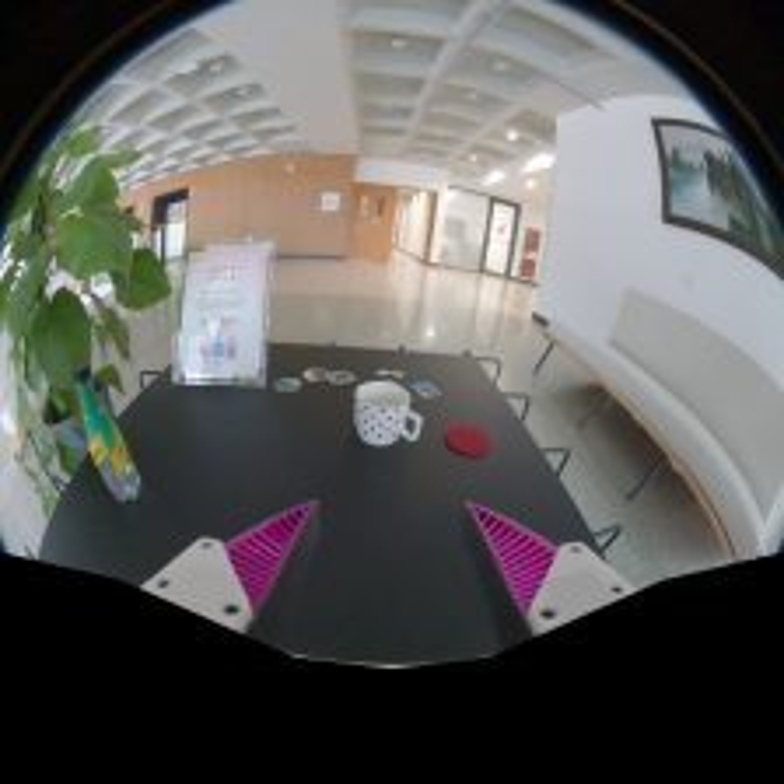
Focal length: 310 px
From the image, the width of the white mug is estimated at 10.3 centimeters.
Going straight from the white mug located at (383, 418) to the dark table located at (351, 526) covers 18.5 centimeters.
Checking the dark table against the white mug, the one with less depth is the dark table.
